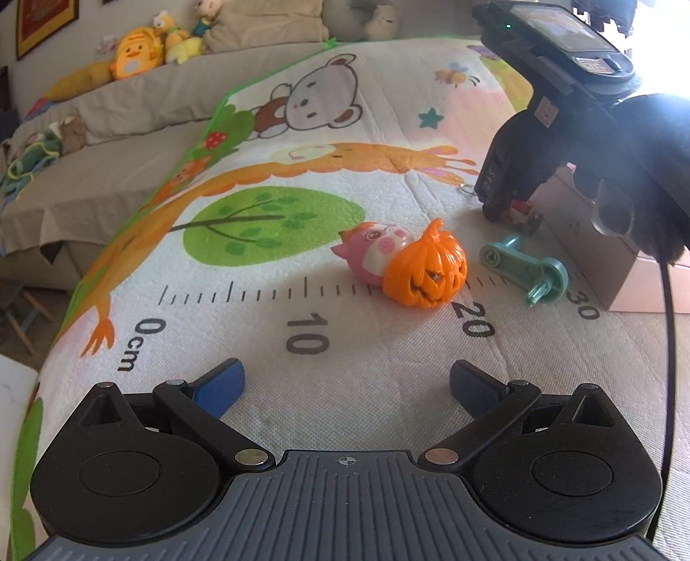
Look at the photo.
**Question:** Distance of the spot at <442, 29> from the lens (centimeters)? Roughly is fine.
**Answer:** 97 cm

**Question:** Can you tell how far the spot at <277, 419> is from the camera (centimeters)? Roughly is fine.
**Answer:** 13 cm

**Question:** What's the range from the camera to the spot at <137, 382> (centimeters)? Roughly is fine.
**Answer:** 14 cm

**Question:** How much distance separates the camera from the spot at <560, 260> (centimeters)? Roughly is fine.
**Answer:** 24 cm

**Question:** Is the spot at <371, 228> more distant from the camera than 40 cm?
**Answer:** No

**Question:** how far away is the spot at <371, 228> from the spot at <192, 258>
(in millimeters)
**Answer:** 140 mm

